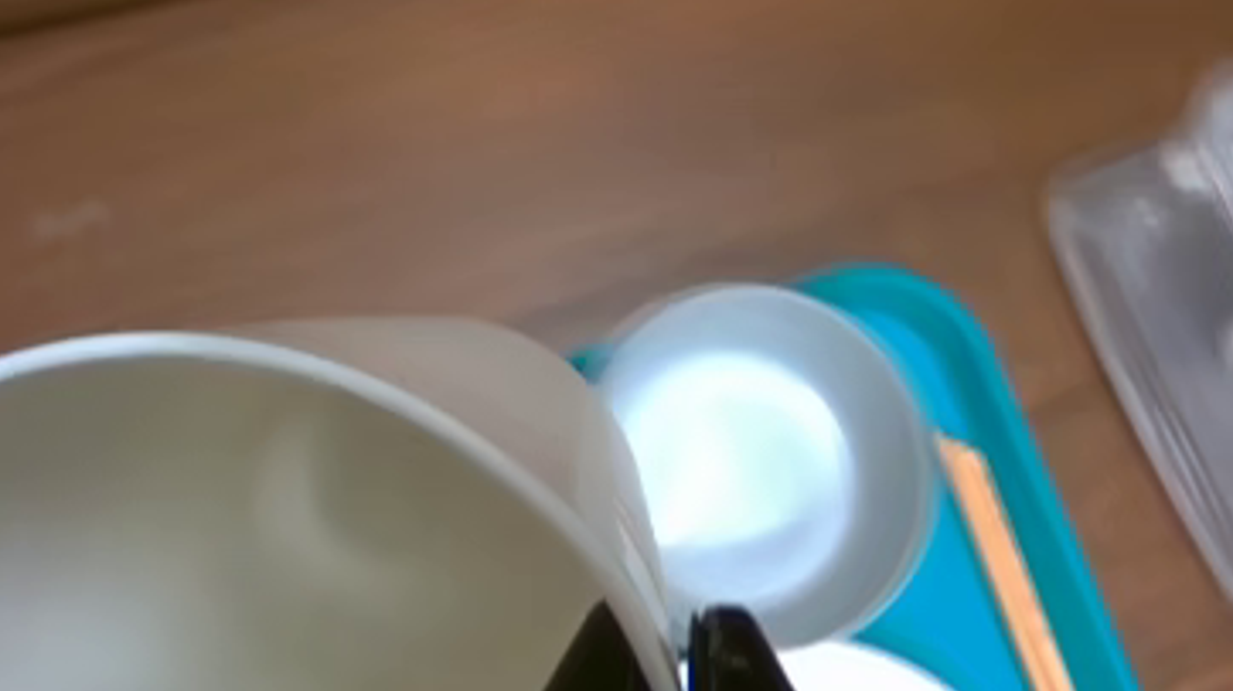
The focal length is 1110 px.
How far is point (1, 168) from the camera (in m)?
0.405
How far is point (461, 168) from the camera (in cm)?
43.1
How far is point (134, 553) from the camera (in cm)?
12.6
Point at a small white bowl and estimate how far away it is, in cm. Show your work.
Pixel: (754, 393)
Opposite edges: (725, 287), (838, 633)
Size in the image = sqrt((838 - 725)^2 + (633 - 287)^2) = 364 px
True size: about 12.0 cm
Distance from the camera = focal length * true size / size in the image = 1110 * 12.0 / 364 = 36.6 cm
